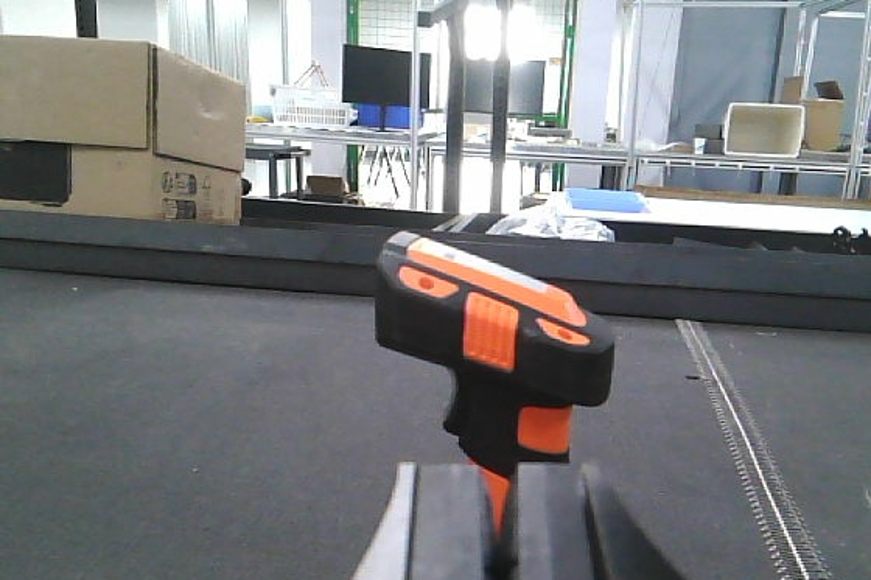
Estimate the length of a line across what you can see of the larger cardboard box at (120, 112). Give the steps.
True size: about 21.7 cm
Opposite edges: (115, 215), (125, 42)
Size in pixels = sqrt((125 - 115)^2 + (215 - 42)^2) = 173 px
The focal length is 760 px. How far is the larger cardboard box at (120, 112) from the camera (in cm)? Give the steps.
Distance from the camera = focal length * true size / size in pixels = 760 * 21.7 / 173 = 95.3 cm
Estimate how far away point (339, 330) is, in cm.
81.7
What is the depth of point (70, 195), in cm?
101.1
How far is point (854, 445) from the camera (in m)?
0.595
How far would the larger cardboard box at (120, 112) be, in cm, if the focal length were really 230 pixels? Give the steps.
Distance from the camera = focal length * true size / size in pixels = 230 * 21.7 / 173 = 28.8 cm
